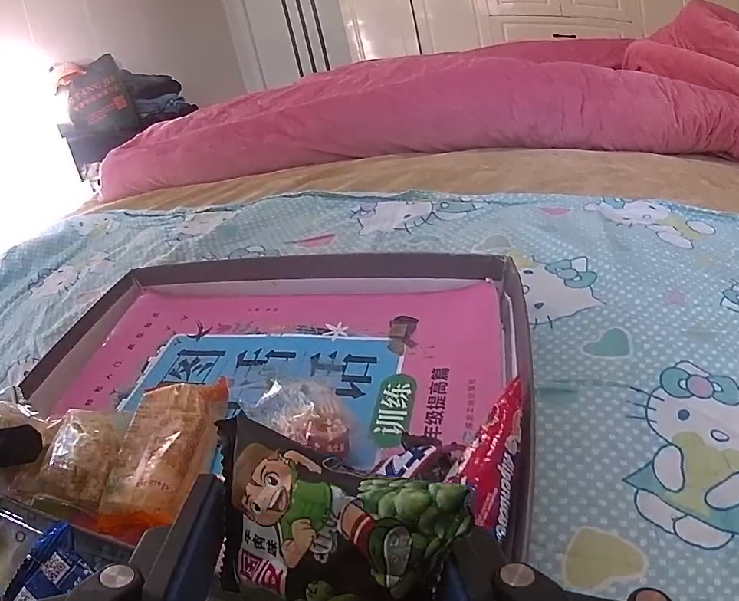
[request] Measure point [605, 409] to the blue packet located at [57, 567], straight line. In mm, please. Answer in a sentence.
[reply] The distance from point [605, 409] to the blue packet located at [57, 567] is 264 millimetres.
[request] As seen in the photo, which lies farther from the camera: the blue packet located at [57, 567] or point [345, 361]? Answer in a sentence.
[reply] Comparing point [345, 361] and the blue packet located at [57, 567], the more distant object is point [345, 361].
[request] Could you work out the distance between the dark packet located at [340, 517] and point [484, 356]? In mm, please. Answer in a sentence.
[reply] The direct distance between the dark packet located at [340, 517] and point [484, 356] works out to 188 millimetres.
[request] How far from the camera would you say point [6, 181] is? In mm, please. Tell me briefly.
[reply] The picture puts point [6, 181] at a depth of 1194 millimetres.
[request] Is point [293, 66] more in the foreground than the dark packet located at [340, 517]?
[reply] No.
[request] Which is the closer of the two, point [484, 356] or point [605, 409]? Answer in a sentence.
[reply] For point [484, 356] versus point [605, 409], closer to the camera is point [605, 409].
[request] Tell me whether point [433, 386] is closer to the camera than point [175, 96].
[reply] Yes.
